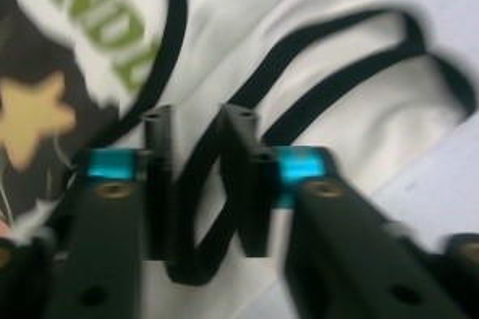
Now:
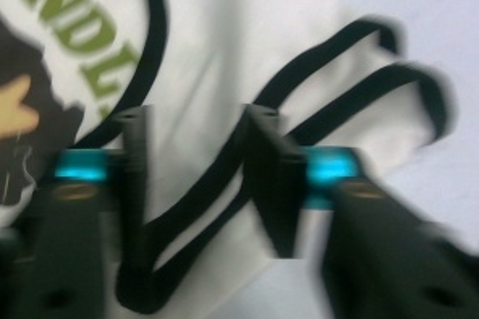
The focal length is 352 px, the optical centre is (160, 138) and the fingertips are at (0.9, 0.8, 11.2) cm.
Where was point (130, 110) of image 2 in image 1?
[153, 110]
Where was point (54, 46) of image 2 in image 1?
[84, 43]
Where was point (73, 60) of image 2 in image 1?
[105, 56]
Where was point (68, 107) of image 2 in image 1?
[104, 105]
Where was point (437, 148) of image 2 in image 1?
[471, 133]
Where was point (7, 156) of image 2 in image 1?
[47, 153]
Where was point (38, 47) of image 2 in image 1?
[68, 46]
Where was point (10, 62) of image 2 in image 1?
[43, 61]
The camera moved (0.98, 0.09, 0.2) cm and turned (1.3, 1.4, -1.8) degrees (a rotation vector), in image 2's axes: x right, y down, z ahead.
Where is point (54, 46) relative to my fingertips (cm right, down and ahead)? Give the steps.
In image 1: (84, 43)
Lens distortion: small
Corrected for the turn = (84, 43) rotated by (-1.3, -1.4, 1.8) degrees = (78, 49)
Shift in x = 78 - 54 = 24 px
Pixels from centre = 78 - 160 = -82 px
Depth = (focal length * move right - pixels from centre * move ahead) / shift = (352 * 0.98 - (-82) * 0.2) / 24 = (344.96 - (-16.4)) / 24 = 361.36 / 24 = 15.1 cm
Right of the camera = (x - centre x) * depth / focal length = (54 - 160) * 15.1 / 352 = -4.5 cm
Down from the camera = (y - centre y) * depth / focal length = (46 - 138) * 15.1 / 352 = -3.9 cm
From the fingertips = (right, down, depth) - fingertips = (-4.5, -3.9, 15.1) - (0.9, 0.8, 11.2) = (-5.4, -4.7, 3.9) cm
Would closing now pinch that exact spot? no
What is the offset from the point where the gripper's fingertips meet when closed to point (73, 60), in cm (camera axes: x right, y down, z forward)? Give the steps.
In image 1: (105, 56)
Lens distortion: small
Corrected for the turn = (105, 56) rotated by (-1.3, -1.4, 1.8) degrees = (99, 62)
Shift in x = 99 - 73 = 26 px
Pixels from centre = 99 - 160 = -61 px
Depth = (focal length * move right - pixels from centre * move ahead) / shift = (352 * 0.98 - (-61) * 0.2) / 26 = (344.96 - (-12.2)) / 26 = 357.16 / 26 = 13.7 cm
Right of the camera = (x - centre x) * depth / focal length = (73 - 160) * 13.7 / 352 = -3.4 cm
Down from the camera = (y - centre y) * depth / focal length = (60 - 138) * 13.7 / 352 = -3.0 cm
From the fingertips = (right, down, depth) - fingertips = (-3.4, -3.0, 13.7) - (0.9, 0.8, 11.2) = (-4.3, -3.8, 2.5) cm
Would closing now pinch that exact spot? no
